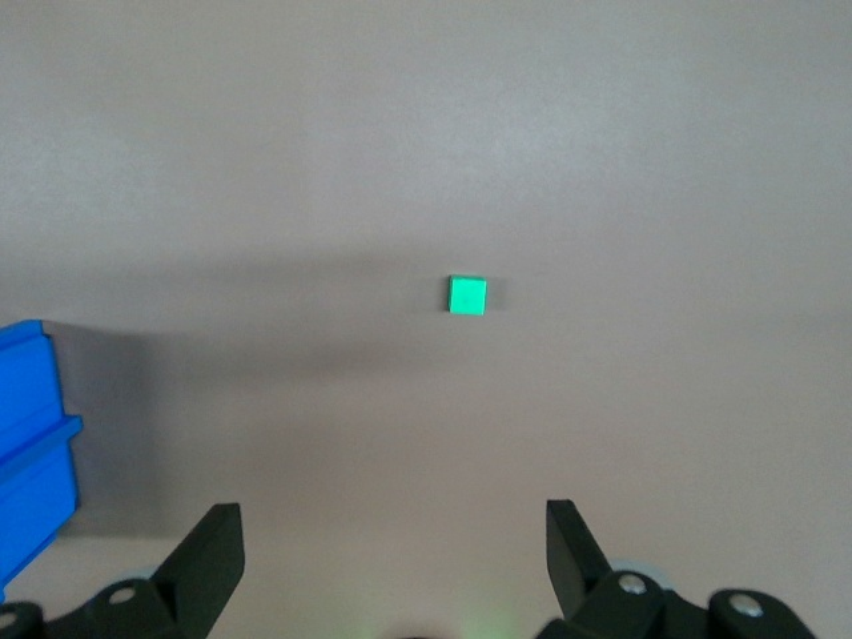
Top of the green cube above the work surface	33 mm
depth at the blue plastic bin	550 mm
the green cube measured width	38 mm
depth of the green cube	535 mm
